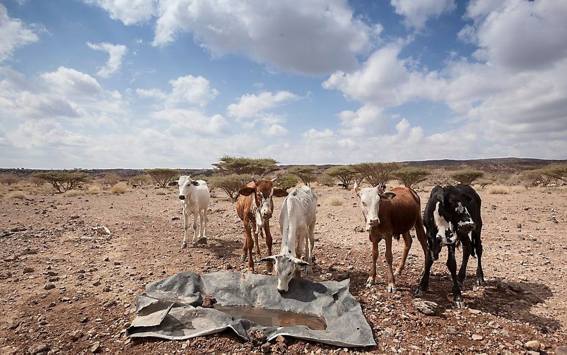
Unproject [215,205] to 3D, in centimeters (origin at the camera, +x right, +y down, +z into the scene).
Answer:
(-428, 178, 1744)

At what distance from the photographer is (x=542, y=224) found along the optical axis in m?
10.3

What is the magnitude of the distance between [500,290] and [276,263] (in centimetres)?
439

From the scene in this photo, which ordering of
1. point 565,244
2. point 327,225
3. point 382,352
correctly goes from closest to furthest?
point 382,352 < point 565,244 < point 327,225

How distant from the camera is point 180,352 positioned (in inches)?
143

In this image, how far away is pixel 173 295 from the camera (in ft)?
15.8

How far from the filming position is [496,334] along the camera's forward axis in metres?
3.98

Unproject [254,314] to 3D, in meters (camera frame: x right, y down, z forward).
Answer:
(-0.49, 2.31, 4.67)

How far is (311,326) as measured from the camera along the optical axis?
14.0ft

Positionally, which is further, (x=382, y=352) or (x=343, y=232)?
(x=343, y=232)

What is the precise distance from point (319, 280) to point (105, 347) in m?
3.90

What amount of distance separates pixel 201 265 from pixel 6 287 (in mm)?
3769

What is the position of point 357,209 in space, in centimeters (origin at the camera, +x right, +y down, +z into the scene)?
(389, 167, 1442)

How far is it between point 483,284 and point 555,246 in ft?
13.5

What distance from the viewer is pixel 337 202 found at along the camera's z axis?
16078 mm

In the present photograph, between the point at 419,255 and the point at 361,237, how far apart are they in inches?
83.3

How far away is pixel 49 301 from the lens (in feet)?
16.6

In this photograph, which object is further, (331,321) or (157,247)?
(157,247)

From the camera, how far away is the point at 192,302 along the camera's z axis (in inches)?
184

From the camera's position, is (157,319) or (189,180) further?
(189,180)

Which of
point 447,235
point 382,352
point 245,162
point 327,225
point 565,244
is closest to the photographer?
point 382,352

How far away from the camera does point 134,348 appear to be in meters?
3.75

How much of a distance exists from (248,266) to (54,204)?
54.5 feet
